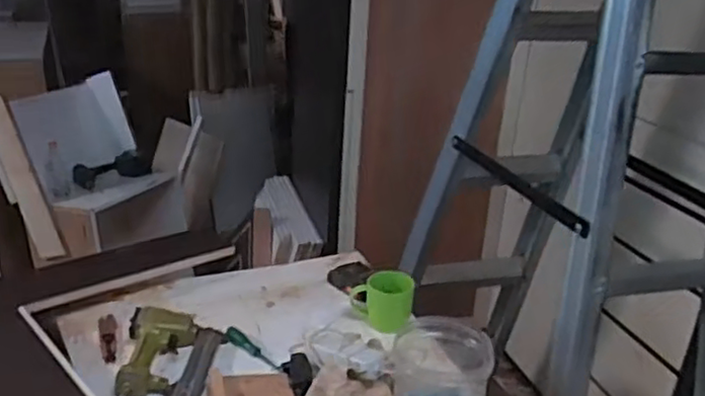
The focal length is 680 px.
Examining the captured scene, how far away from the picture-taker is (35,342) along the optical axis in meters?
1.149

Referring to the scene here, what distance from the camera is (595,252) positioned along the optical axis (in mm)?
1214

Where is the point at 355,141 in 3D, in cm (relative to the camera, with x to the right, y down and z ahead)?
(0.6, -20.5, 251.4)

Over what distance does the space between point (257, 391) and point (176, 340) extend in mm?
220

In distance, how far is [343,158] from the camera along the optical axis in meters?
2.556

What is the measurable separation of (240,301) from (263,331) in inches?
4.27

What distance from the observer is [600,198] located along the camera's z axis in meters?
1.201

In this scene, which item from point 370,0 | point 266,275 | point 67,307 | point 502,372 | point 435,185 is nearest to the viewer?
point 67,307

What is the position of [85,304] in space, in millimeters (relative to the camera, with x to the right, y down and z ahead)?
(-558, 222, 1383)

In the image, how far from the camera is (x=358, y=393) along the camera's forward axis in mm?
1083

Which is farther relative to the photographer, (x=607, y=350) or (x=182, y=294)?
(x=607, y=350)

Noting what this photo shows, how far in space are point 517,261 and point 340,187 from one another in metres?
0.761

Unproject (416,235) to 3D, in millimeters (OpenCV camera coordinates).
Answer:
(177, 106, 1912)

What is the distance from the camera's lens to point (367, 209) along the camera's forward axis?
2617 millimetres

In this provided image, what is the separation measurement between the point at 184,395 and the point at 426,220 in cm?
95.8

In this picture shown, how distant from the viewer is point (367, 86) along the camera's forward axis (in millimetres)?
2451

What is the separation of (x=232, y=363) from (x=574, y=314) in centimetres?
63.6

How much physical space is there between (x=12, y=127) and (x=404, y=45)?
1552mm

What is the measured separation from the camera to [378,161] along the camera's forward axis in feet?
8.383

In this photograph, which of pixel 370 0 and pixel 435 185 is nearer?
pixel 435 185

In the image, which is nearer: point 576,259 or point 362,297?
point 576,259

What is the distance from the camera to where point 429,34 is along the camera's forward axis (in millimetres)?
2399

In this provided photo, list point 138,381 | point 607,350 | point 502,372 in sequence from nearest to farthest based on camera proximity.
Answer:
point 138,381
point 607,350
point 502,372
